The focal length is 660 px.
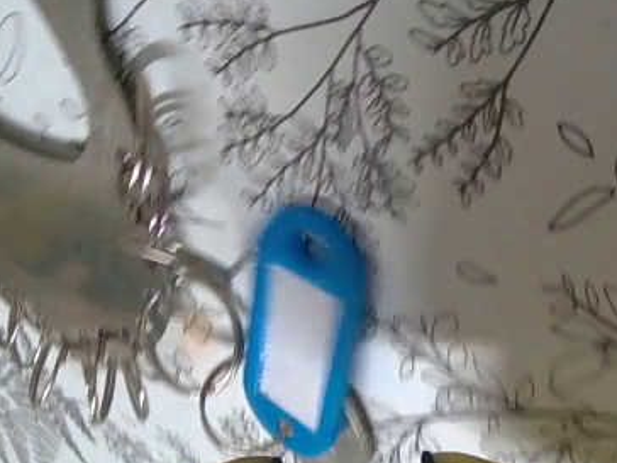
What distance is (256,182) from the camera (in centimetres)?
10.7

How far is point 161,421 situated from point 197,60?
99mm

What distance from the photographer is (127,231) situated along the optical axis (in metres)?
0.138

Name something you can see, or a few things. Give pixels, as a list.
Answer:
- keyring [0, 116]

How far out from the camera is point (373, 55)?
83 mm

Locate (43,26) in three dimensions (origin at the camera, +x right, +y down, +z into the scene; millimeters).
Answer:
(-49, -38, 126)

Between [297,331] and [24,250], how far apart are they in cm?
9.5

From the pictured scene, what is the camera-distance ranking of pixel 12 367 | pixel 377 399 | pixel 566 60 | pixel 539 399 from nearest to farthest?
pixel 566 60 → pixel 539 399 → pixel 377 399 → pixel 12 367

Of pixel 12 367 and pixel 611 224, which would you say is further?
pixel 12 367

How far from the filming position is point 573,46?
0.068m

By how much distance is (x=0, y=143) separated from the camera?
0.156 m

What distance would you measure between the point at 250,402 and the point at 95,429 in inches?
3.58

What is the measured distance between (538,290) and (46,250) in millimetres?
125

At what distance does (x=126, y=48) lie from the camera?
0.372 ft

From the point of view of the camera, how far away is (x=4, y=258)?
7.22 inches

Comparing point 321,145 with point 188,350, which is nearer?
point 321,145

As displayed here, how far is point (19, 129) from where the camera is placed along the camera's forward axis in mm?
148

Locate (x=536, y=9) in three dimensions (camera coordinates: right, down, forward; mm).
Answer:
(24, -23, 68)
